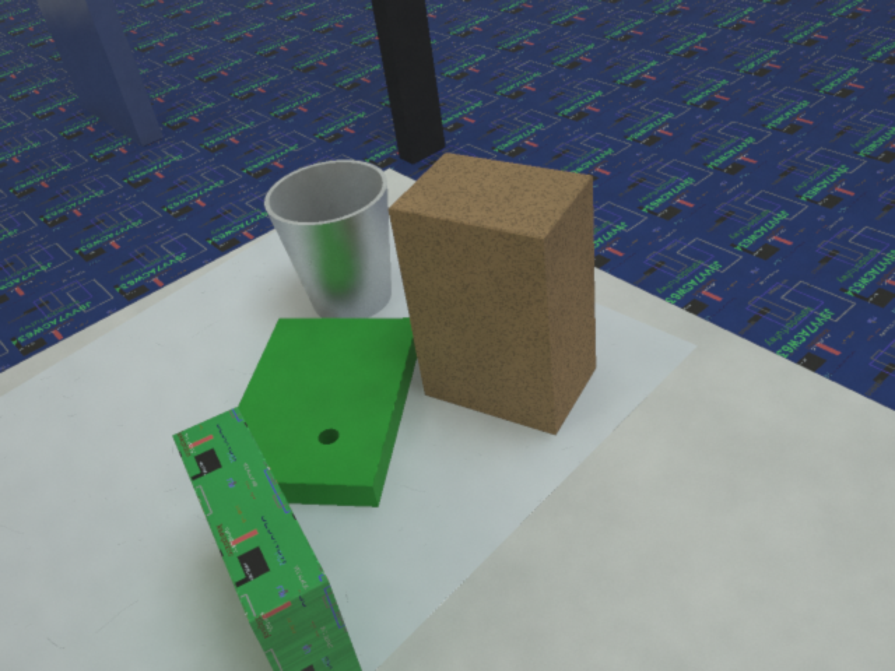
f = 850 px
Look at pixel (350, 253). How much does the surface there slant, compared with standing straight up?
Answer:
8°
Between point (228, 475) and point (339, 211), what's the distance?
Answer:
10.9 inches
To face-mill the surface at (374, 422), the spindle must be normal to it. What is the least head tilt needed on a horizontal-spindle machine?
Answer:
90°
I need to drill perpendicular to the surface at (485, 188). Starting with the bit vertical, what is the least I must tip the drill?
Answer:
0°
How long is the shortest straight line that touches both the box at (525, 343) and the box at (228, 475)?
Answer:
4.6 inches
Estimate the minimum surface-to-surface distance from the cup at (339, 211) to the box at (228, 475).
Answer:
6.2 inches
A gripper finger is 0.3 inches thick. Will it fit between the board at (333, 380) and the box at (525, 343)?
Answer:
Yes
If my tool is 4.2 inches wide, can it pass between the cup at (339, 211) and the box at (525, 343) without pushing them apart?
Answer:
No
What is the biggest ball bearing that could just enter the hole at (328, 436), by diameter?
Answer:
0.5 inches
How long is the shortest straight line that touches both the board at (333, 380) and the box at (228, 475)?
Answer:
0.4 inches
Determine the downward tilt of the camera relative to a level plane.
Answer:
40°
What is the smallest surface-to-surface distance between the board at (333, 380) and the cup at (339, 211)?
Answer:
0.5 inches
